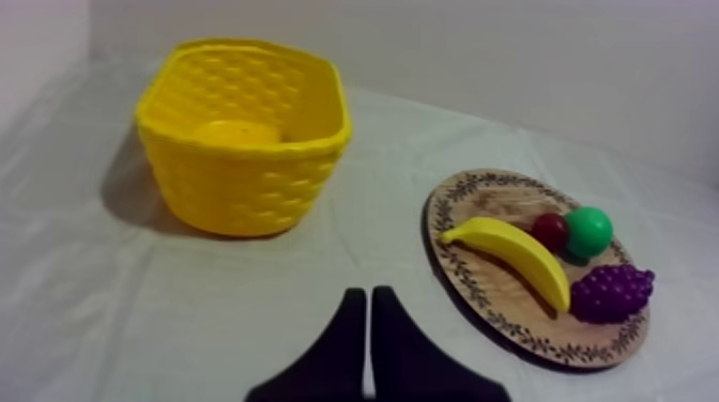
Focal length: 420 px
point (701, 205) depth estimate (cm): 70
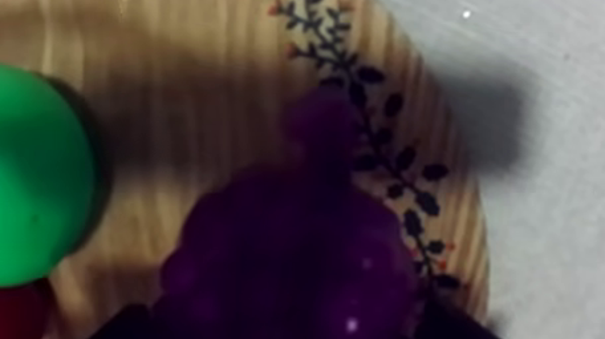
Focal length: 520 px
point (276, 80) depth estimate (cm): 16
